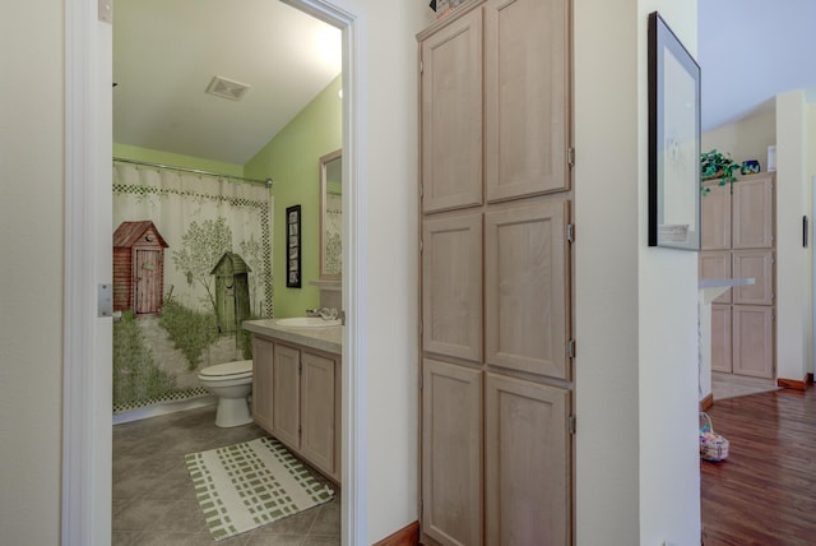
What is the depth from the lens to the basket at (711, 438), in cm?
239.8
